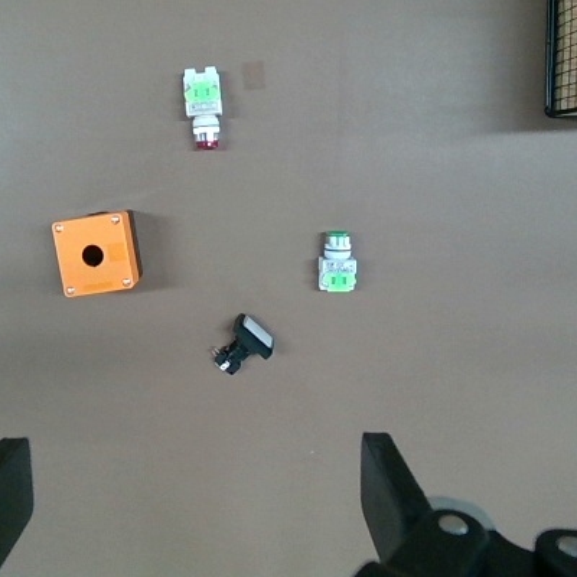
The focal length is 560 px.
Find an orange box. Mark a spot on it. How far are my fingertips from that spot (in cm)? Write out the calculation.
Where the fingertips would meet: at (200, 448), depth: about 16.4 cm
Orange box: at (97, 244), depth: about 55.7 cm
Ahead = object depth - fingertip depth = 55.7 - 16.4 = 39.3 cm
Right of the fingertips: about -12.7 cm
Down from the fingertips: about -5.5 cm
Distance = sqrt(ahead^2 + right^2 + down^2) = sqrt(39.3^2 + (-12.7)^2 + (-5.5)^2) = 41.7 cm
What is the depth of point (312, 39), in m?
0.60
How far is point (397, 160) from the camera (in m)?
0.61
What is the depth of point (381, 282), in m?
0.63
